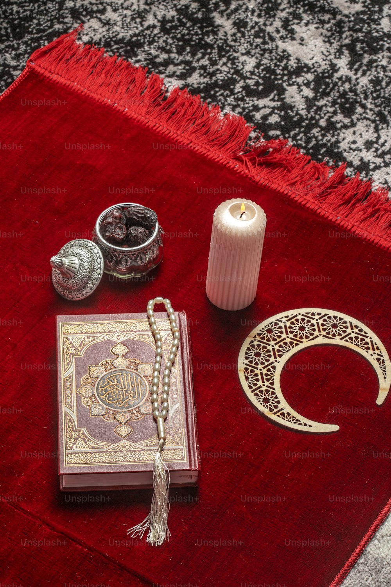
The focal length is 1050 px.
Report the depth value at the ornate metal container. A rough figure will do. Reply in plain English.
Around 1166 millimetres.
Estimate the distance that separates the book at [122, 403] and the engraved silver lid at [77, 269]. A rough figure will do. Reply in plain English.
The distance is about 161 millimetres.
What's the white pillar candle's width? A rough figure will do. Reply in plain English.
Maybe 54 millimetres.
Find the depth of the white pillar candle. A rough figure will do. Reply in plain English.
Maybe 1109 millimetres.
